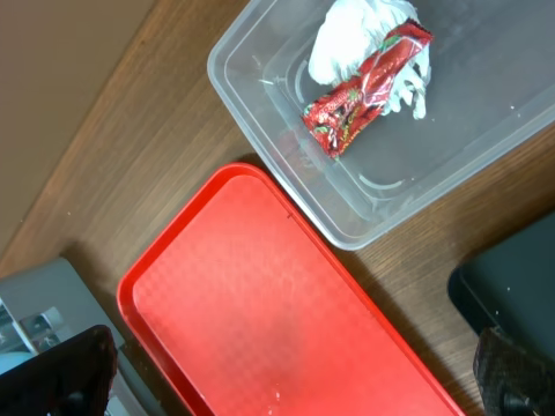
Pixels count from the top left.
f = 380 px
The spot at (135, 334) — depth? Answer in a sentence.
That's 509 mm.
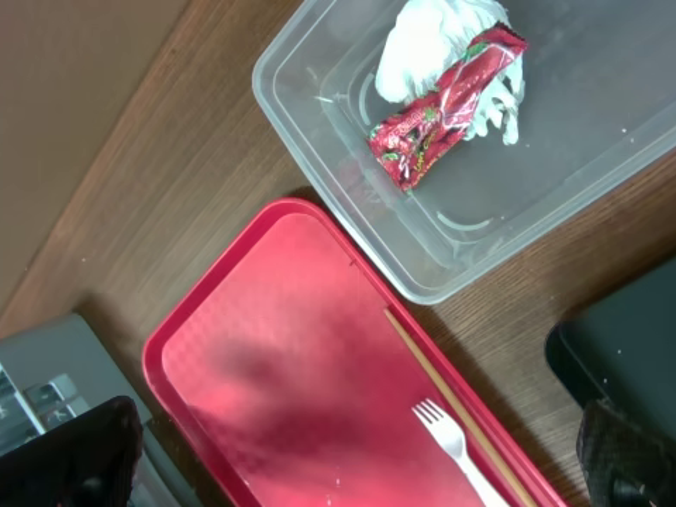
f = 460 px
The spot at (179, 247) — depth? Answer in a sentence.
That's 478 mm.
